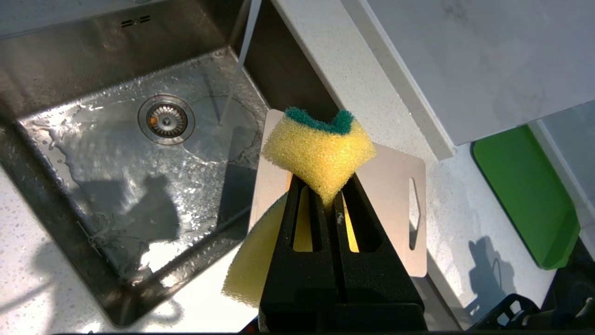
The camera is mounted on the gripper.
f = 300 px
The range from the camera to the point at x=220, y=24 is 62.8 cm.
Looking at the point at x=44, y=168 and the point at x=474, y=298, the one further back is the point at x=474, y=298.
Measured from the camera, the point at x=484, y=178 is 76.1 cm away.
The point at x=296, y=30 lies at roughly 58.9 cm from the camera.
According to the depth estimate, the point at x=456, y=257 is 64.5 cm from the camera.
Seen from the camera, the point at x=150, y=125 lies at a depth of 62.9 cm.
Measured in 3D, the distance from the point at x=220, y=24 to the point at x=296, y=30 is 16.9 cm.
